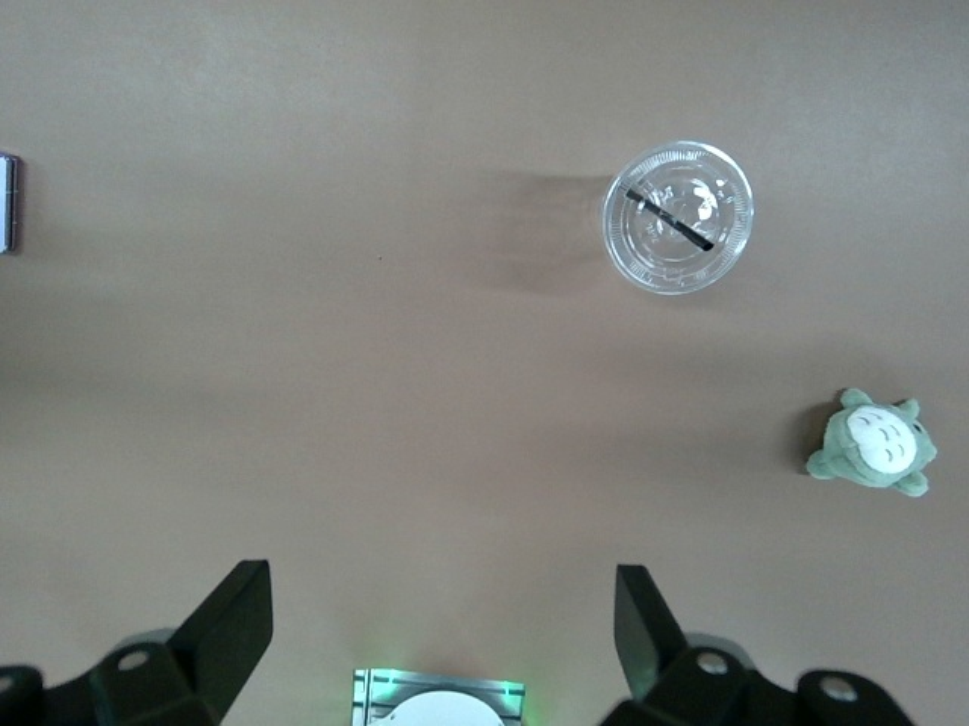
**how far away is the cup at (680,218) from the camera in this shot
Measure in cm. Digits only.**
38.4

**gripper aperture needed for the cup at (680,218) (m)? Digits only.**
0.099

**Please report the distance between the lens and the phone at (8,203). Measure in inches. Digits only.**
19.8

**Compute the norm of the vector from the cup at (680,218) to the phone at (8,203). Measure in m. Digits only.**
0.558

